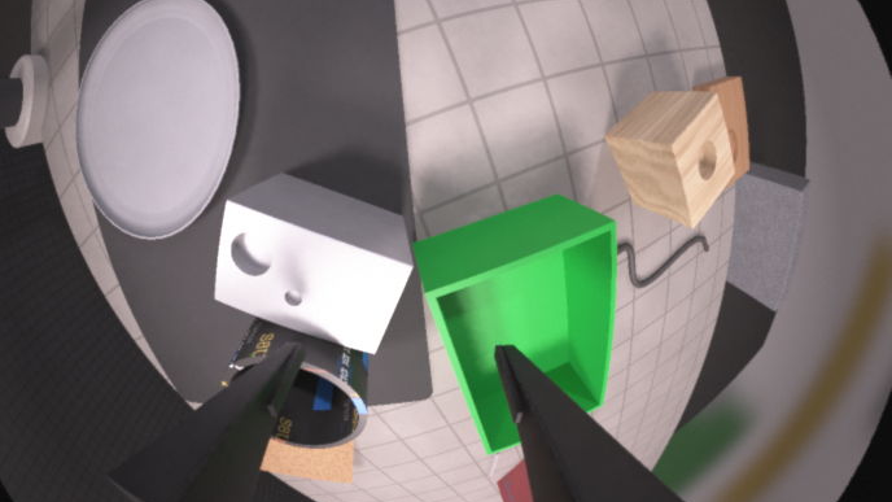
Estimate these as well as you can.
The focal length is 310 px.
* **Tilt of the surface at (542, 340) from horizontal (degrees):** 0 deg
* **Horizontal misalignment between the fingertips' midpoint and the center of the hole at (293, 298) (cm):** 4.2 cm
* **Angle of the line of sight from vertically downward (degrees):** 25 deg
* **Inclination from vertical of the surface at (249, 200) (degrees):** 0 deg
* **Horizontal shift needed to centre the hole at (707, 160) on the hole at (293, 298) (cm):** 23.8 cm
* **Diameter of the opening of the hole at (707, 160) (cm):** 2.5 cm
